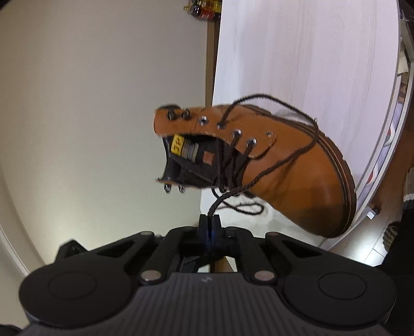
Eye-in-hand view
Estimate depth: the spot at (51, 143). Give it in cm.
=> Around 130.7 cm.
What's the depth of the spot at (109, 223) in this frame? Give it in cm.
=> Somewhere near 185.6 cm.
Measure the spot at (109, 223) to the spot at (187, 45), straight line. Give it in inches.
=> My estimate is 77.5 in.
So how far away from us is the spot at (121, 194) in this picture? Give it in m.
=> Its depth is about 1.800 m.
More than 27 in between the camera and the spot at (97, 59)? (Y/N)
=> Y.
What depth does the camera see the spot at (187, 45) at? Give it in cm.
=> I'd say 150.1 cm.
